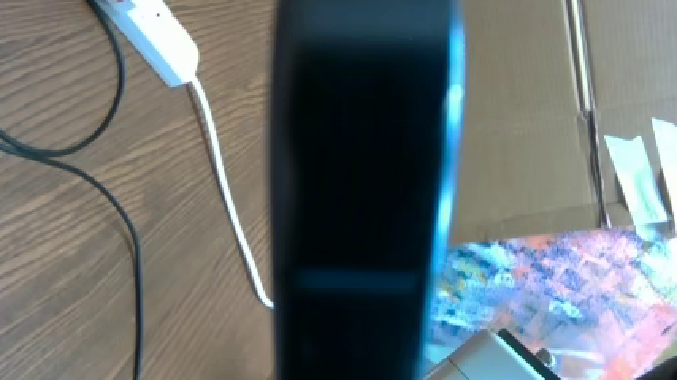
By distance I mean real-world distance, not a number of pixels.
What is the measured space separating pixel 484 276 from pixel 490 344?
0.991m

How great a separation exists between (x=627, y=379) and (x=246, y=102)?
968 millimetres

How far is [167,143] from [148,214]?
90 millimetres

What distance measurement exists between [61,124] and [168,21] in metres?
0.181

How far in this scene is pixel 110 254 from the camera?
1.512 feet

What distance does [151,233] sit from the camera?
51.5 cm

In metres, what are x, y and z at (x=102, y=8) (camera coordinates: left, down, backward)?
(0.230, -0.177, -0.499)

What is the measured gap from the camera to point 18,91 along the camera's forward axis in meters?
0.407

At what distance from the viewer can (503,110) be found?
911 millimetres

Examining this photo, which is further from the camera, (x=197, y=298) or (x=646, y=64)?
(x=646, y=64)

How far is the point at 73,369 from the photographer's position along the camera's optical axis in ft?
1.327

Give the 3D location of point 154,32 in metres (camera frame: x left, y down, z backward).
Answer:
(0.191, -0.163, -0.533)

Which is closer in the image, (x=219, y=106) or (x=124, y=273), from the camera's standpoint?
(x=124, y=273)

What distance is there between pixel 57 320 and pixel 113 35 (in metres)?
0.285

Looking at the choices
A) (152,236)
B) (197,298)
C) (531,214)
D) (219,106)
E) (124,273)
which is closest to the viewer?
(124,273)

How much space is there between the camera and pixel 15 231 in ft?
1.253

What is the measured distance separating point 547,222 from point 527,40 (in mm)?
333

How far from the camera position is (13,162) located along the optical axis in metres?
0.391

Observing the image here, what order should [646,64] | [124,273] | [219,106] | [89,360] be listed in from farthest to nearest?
1. [646,64]
2. [219,106]
3. [124,273]
4. [89,360]

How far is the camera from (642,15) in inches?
31.72

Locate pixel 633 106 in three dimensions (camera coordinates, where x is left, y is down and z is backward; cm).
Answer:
(-47.4, -13.3, -86.0)

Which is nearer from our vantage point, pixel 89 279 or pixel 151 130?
pixel 89 279

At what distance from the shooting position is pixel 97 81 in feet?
1.590
